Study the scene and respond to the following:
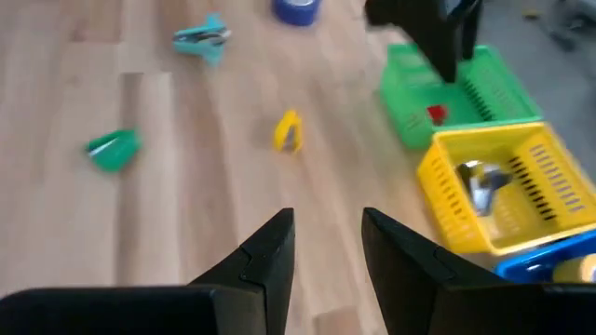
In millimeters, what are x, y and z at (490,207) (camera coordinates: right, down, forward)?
(185, 40, 296)

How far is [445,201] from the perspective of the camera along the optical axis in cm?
27.1

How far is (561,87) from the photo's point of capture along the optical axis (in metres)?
2.172

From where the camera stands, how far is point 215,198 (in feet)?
0.824

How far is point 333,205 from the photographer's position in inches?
10.83

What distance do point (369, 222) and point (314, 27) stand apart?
1.187ft

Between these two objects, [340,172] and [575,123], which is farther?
[575,123]

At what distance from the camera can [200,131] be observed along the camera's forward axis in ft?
0.913

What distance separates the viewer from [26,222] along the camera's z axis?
0.209 m

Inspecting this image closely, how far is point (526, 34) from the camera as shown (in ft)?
8.040

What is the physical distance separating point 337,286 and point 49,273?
20.3 centimetres

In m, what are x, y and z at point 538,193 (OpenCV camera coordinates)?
(0.254, 0.028, 0.322)

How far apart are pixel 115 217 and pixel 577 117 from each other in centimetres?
273.4

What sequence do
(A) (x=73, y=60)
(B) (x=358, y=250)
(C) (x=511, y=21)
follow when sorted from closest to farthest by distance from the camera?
(B) (x=358, y=250) < (A) (x=73, y=60) < (C) (x=511, y=21)

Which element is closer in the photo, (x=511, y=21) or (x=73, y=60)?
(x=73, y=60)

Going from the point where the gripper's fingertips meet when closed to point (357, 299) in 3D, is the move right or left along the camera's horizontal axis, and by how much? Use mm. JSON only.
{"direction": "right", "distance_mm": 32}

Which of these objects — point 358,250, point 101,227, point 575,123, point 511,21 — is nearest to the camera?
point 101,227

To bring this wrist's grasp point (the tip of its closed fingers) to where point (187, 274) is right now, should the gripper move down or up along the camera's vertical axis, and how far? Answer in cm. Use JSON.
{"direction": "down", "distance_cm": 5.9}

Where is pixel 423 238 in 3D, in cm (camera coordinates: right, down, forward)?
(3.1, 1.9, 7.9)

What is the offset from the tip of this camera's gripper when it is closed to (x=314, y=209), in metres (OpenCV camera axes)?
(-0.001, 0.019, 0.159)

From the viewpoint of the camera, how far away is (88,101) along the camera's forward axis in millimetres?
265

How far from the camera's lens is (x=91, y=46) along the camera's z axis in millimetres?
294

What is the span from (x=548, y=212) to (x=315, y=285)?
10.45 inches

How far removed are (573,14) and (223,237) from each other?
397.2 cm

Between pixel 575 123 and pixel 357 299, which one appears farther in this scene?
pixel 575 123

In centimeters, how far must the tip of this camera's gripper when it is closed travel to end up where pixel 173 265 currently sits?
16.2

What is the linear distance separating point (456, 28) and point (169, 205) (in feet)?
0.859
